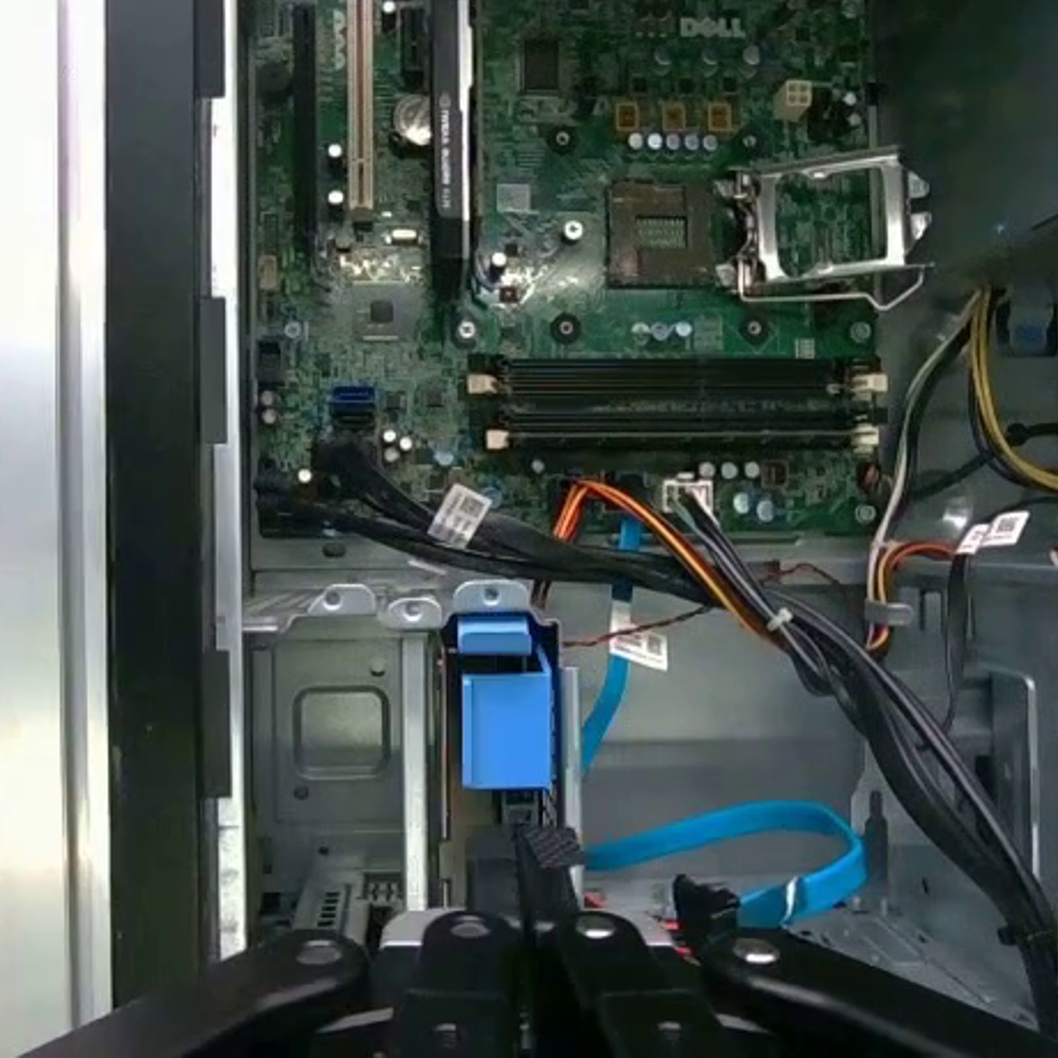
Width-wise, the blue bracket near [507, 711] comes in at 0.02 m.
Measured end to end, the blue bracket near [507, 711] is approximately 0.04 m.
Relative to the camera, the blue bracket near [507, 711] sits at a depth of 0.21 m.
